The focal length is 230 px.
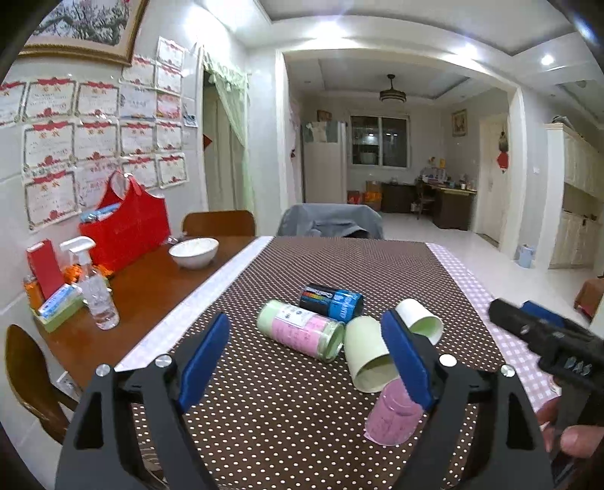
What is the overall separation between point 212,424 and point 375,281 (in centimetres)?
47.8

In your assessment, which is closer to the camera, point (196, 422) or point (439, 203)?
point (196, 422)

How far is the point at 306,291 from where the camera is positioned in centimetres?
42.5

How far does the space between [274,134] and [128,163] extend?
1718 mm

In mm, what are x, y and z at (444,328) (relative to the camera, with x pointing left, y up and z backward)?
(-272, -147, -371)

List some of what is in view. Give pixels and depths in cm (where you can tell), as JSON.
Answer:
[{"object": "white bowl", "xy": [193, 251]}, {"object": "bare wooden table", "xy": [151, 287], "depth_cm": 55.7}, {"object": "spray bottle", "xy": [94, 287]}, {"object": "red bag", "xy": [127, 230], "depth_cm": 70.0}]

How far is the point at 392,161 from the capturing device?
14.972 feet

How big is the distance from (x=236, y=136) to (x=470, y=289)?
94.76 inches

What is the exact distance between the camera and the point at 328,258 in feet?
2.336

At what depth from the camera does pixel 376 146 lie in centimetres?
452.0

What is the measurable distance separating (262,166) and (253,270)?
1.991 metres

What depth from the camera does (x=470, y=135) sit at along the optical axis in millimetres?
2929

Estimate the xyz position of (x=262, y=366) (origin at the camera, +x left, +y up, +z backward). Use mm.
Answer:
(62, -176, -324)

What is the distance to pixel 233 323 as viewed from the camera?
16.69 inches

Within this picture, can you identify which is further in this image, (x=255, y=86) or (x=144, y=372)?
(x=255, y=86)

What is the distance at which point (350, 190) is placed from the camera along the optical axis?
192.50 inches

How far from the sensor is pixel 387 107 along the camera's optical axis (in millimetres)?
4083

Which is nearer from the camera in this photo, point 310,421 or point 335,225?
point 310,421
